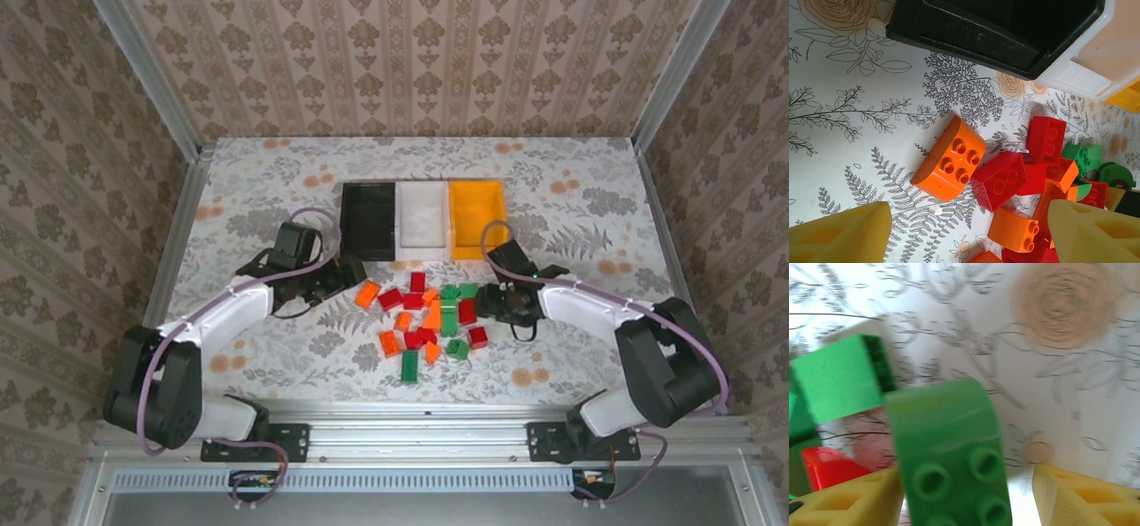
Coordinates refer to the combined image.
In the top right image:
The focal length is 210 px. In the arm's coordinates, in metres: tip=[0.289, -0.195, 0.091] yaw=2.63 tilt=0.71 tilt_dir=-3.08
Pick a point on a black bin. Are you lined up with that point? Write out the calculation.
Black bin: pixel (970, 40)
Where the gripper would land if lowered straight down: (908, 171)
Error right in the image: about 0.029 m
Error up in the image: about 0.087 m
Image right, in the arm's axes = (cos(yaw), sin(yaw)) = (cos(2.63), sin(2.63)) = (-0.872, 0.490)
Image up, in the arm's axes = (-sin(yaw), cos(yaw)) = (-0.490, -0.872)
Move = error right * image right + error up * image up = 0.029 * (-0.872, 0.490) + 0.087 * (-0.490, -0.872) = (-0.068, -0.062) m
Target = tip + move = (0.289, -0.195) + (-0.068, -0.062) = (0.221, -0.257) m
Distance to move = sqrt((-0.068)^2 + (-0.062)^2) = 0.092 m
Lined up (within 0.02 m)? 0.092 >= 0.02, so no
